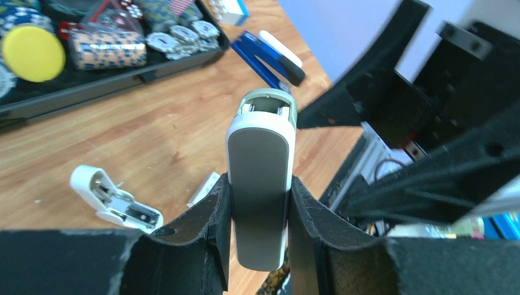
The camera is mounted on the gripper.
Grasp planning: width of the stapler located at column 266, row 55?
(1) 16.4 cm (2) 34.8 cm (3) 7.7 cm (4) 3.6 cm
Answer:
3
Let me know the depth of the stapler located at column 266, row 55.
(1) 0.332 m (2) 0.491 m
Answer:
2
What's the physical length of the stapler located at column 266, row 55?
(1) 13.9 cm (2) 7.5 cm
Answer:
1
